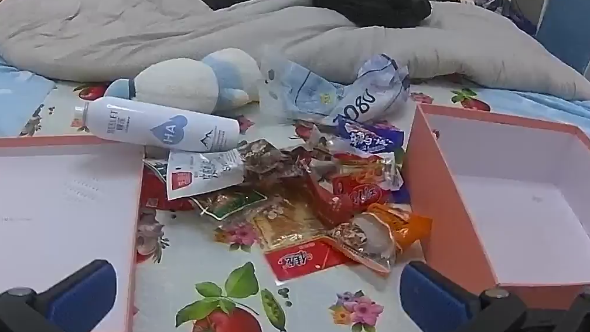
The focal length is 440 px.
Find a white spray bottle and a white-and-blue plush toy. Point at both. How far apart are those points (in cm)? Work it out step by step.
White spray bottle: at (112, 118), depth ≈ 55.6 cm
White-and-blue plush toy: at (222, 81), depth ≈ 68.8 cm
Offset across the image ≈ 15.4 cm
Depth offset = 68.8 - 55.6 = 13.2 cm
Total distance = √(offset across the image² + depth offset²) = √(15.4² + 13.2²) = 20.3 cm
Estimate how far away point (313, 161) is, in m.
0.62
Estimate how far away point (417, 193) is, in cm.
56.3
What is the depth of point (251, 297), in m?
0.45
